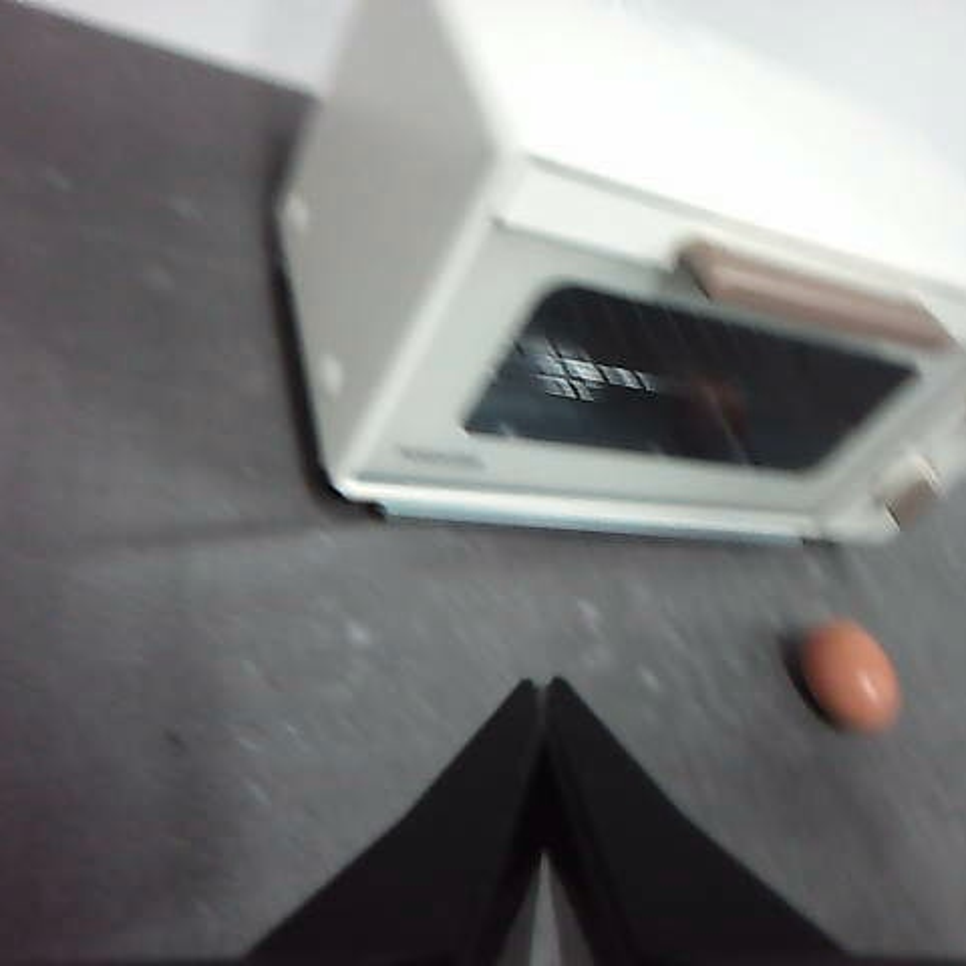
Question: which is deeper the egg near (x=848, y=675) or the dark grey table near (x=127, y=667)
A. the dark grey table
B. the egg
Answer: B. the egg

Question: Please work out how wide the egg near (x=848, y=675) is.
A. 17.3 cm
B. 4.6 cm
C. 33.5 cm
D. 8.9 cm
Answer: B. 4.6 cm

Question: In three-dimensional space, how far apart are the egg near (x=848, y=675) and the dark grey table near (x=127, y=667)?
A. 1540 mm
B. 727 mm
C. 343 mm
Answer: C. 343 mm

